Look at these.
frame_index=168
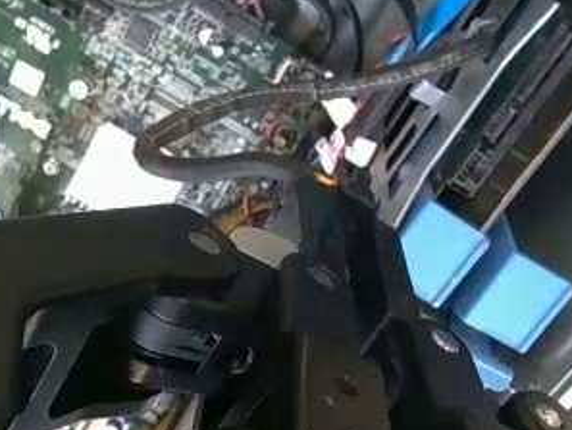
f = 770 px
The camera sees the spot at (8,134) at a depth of 14 inches.
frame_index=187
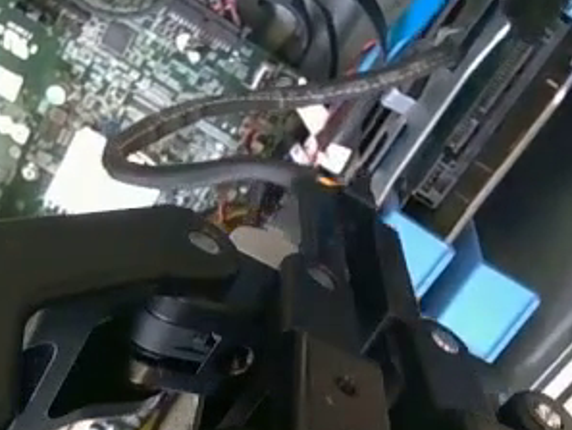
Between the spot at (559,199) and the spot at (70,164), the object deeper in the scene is the spot at (70,164).
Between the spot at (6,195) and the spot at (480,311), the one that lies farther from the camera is the spot at (6,195).
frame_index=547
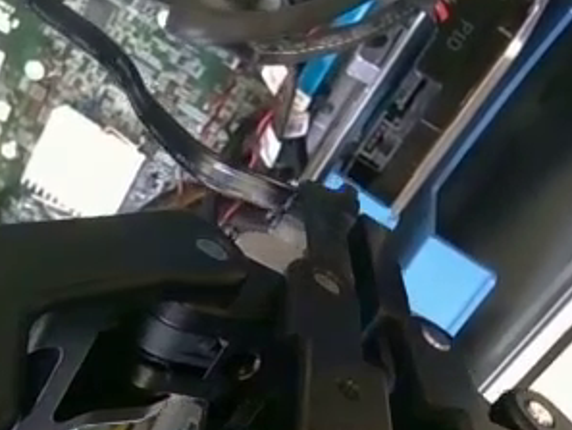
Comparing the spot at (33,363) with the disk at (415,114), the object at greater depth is the disk at (415,114).
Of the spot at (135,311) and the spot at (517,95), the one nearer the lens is the spot at (135,311).
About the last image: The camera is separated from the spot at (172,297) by 4 inches.
